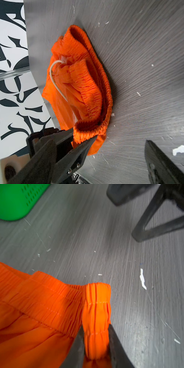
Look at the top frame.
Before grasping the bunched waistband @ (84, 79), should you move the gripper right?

no

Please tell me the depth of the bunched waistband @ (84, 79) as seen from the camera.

Around 19.4 centimetres.

